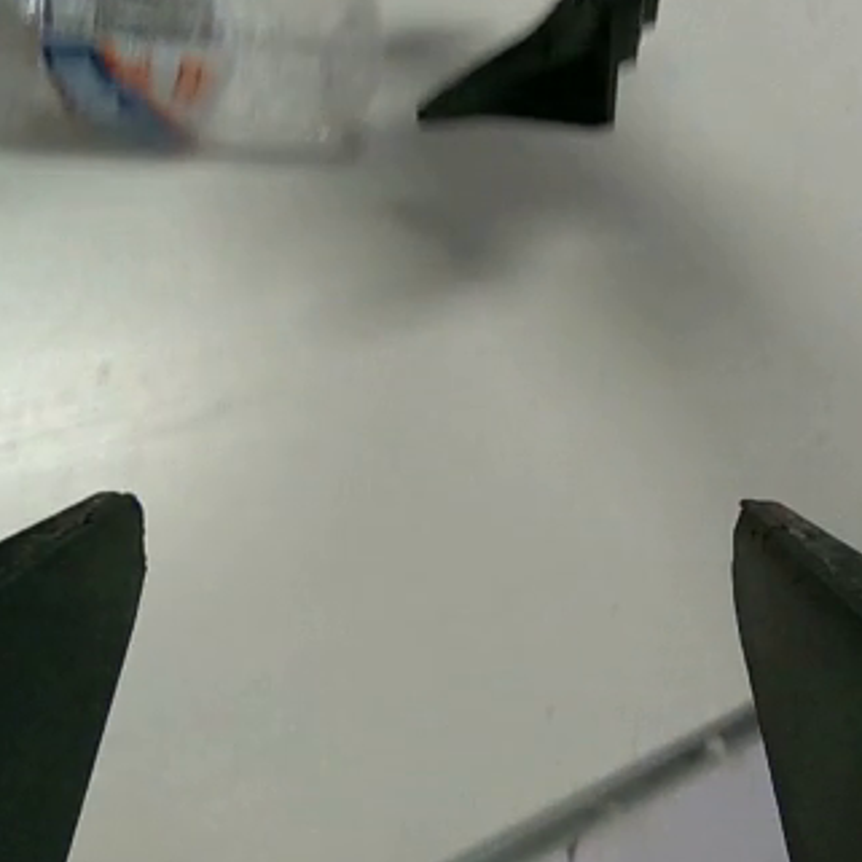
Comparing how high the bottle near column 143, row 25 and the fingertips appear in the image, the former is higher.
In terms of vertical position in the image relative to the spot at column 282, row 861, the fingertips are further up.
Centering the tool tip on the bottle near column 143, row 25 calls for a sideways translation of 11.8 centimeters left.
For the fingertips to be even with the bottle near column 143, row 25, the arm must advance 27.2 centimeters.
